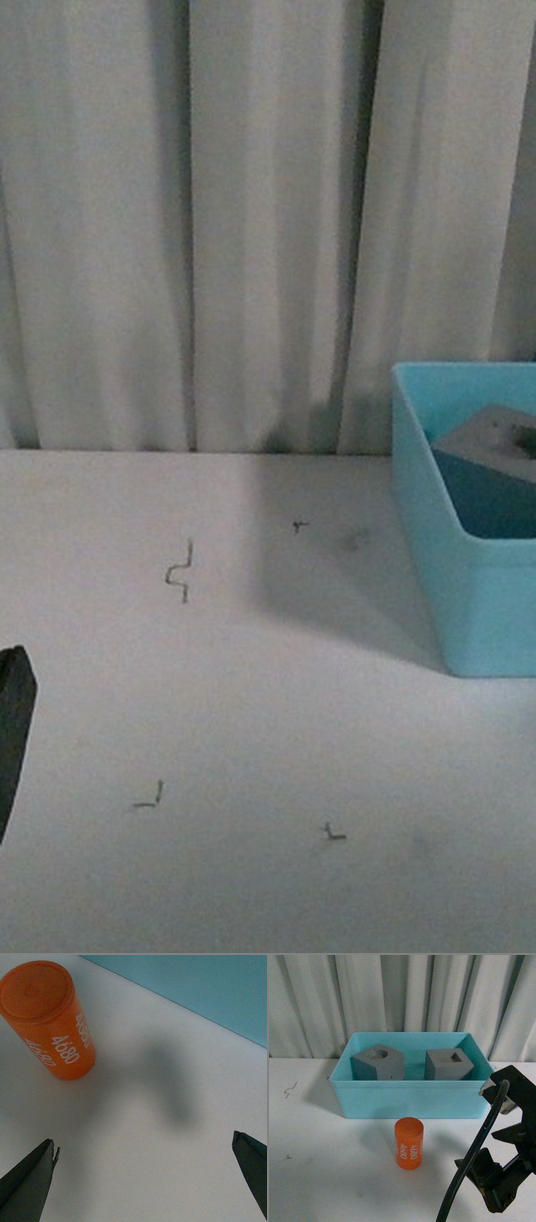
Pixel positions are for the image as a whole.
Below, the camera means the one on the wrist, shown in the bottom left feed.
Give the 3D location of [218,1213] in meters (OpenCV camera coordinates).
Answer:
(0.059, 0.087, 0.156)

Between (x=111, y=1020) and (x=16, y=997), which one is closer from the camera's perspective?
(x=16, y=997)

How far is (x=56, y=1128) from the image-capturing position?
173mm

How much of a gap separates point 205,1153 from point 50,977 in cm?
15.8

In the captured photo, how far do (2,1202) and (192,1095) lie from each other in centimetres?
15.3

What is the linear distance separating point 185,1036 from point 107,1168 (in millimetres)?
133

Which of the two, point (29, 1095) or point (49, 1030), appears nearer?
point (49, 1030)

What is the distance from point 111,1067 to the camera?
193 mm

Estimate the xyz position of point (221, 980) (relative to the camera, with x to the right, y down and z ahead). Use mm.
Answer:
(63, -77, 164)

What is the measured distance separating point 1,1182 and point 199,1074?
0.163m

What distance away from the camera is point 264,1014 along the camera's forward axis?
16.8 centimetres

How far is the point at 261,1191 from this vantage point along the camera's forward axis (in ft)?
0.289

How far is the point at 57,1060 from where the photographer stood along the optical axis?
153 mm

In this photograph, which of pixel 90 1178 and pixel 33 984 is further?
pixel 90 1178

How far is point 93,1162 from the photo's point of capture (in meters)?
0.165

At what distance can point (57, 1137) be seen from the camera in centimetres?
17.1

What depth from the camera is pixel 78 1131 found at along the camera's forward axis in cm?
17.3

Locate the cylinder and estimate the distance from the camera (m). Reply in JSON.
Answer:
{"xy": [46, 1019], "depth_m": 0.116}
